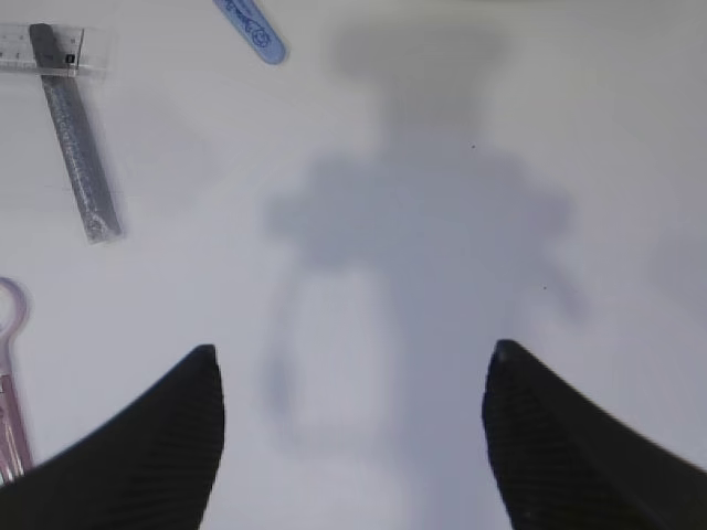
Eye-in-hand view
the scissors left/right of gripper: left
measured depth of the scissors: 29.7 centimetres
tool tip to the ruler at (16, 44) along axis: 23.9 centimetres
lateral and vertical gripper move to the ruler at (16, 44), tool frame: left by 18.8 centimetres, up by 4.8 centimetres
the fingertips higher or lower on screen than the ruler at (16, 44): lower
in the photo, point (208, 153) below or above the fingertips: above
